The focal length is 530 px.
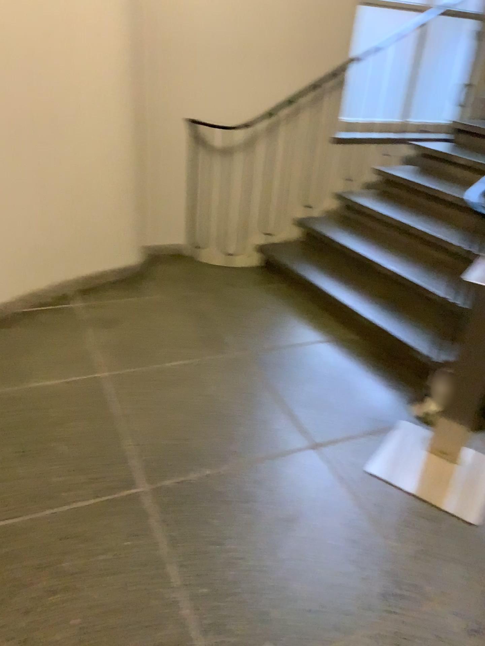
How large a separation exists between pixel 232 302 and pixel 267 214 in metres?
1.11

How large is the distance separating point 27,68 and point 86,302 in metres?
1.21

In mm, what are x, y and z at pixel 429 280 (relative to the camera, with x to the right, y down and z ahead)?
(1021, -195, 2906)

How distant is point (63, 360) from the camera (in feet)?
8.13

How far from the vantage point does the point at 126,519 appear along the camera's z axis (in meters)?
1.70

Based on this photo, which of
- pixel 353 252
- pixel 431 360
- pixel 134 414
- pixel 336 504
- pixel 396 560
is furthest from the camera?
pixel 353 252

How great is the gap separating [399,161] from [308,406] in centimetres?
251

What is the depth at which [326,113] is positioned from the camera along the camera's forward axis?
3861mm

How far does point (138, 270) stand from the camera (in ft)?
11.4

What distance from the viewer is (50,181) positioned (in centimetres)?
278

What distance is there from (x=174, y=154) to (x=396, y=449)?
2375 millimetres

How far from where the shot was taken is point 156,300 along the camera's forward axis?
313cm

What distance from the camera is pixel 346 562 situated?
1.63m

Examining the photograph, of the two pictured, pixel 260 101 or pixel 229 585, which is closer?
pixel 229 585

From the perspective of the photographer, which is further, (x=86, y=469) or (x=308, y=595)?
(x=86, y=469)

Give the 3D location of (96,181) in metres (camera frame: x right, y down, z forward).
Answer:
(-0.82, -0.76, 3.01)

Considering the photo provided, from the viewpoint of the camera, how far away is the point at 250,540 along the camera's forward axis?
1.67 meters

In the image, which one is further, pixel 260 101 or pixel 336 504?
pixel 260 101

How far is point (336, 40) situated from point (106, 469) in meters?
3.19

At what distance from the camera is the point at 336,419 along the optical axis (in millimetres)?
2270

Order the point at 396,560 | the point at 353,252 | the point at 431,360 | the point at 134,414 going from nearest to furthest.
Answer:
the point at 396,560
the point at 134,414
the point at 431,360
the point at 353,252

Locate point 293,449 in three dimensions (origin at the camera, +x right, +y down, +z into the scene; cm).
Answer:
(20, 52, 208)

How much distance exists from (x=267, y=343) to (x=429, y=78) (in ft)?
8.21
